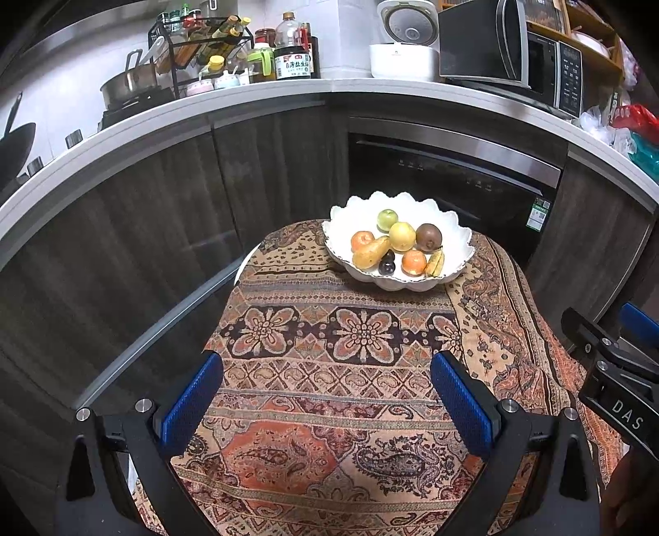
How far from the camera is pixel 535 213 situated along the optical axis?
44.8 centimetres

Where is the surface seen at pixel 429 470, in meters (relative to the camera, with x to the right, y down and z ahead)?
(0.116, 0.214, 0.209)

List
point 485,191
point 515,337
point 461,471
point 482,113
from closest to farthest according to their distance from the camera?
point 461,471 → point 515,337 → point 482,113 → point 485,191

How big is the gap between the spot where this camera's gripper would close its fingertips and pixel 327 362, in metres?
0.215

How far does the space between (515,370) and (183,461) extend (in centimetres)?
46.8

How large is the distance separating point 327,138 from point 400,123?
8.87 inches

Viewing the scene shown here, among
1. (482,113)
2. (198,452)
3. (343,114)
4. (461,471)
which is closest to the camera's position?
(461,471)

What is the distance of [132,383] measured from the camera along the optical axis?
1.380ft

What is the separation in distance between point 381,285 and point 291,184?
0.402 m

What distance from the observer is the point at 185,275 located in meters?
0.479

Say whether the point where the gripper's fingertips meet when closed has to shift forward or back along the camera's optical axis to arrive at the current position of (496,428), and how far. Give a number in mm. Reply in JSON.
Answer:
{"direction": "back", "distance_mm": 74}

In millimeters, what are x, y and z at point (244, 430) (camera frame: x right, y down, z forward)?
(-99, 183, 260)

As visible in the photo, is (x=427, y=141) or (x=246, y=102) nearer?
(x=246, y=102)

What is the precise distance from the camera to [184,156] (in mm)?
371

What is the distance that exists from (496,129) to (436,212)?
0.261 m

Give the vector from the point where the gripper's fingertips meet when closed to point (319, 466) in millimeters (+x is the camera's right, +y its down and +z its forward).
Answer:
(-7, 172, 95)

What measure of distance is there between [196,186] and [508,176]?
0.692 meters

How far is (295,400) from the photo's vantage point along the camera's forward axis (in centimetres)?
29.2

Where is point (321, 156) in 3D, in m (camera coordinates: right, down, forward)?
(-0.015, -0.360, 0.677)

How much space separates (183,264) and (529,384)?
0.655 metres

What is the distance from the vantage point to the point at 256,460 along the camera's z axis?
0.230 m

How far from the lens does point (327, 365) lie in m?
0.328

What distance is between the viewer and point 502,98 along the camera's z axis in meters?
0.327

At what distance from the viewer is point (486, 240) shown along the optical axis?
1.687ft

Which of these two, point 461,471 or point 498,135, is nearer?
point 461,471

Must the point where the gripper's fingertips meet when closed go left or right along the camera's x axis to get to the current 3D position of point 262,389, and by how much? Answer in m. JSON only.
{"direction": "left", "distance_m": 0.082}
